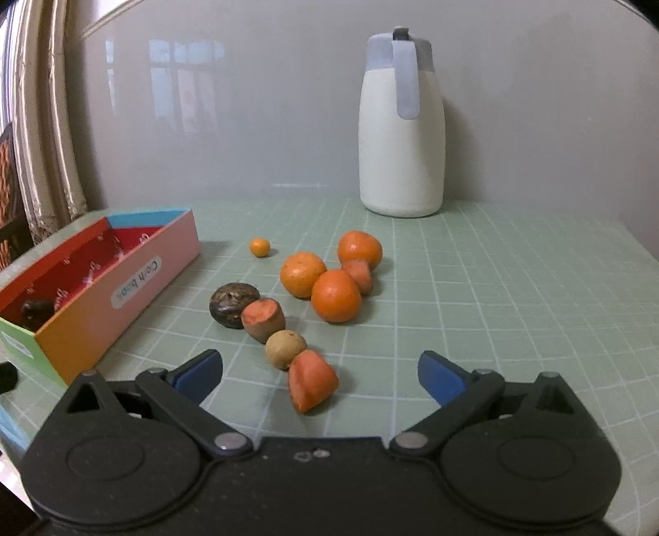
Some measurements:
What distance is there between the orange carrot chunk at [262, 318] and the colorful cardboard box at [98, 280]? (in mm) Approx. 143 mm.
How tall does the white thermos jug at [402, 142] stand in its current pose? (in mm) Approx. 249 mm.
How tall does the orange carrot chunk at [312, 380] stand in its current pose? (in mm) Approx. 29 mm.
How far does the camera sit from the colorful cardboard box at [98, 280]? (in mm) Approx. 199 mm.
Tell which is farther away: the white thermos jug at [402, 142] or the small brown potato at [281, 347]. The white thermos jug.
